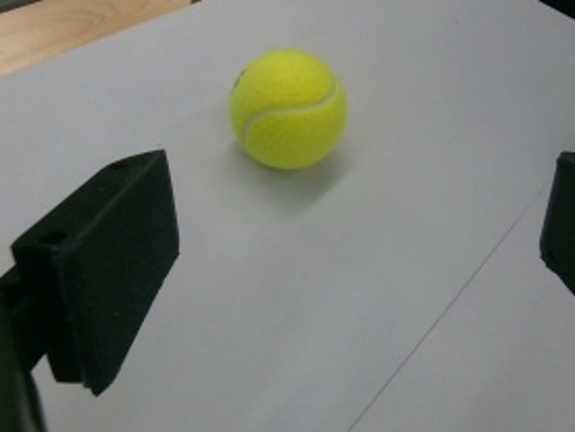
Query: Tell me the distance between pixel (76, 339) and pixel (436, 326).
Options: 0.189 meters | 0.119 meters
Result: 0.189 meters
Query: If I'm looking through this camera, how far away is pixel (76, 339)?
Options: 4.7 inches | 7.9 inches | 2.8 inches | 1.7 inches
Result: 2.8 inches
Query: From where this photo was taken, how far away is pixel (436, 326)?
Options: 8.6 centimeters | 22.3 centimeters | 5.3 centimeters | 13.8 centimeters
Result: 22.3 centimeters
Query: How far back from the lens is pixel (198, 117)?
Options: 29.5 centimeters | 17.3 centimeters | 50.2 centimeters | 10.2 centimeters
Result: 29.5 centimeters
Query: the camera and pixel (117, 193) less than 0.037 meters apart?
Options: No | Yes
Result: No
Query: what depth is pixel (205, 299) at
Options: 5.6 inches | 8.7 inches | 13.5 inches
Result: 8.7 inches
